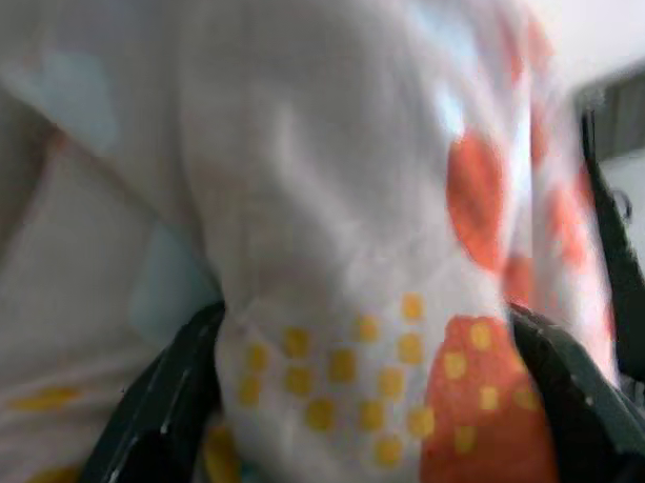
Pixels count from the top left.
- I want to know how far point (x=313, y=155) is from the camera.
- Roughly 7.7 cm.
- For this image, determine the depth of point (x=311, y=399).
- I'd say 7.2 cm.
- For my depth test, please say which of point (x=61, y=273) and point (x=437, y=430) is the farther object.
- Point (x=61, y=273), it's more distant.
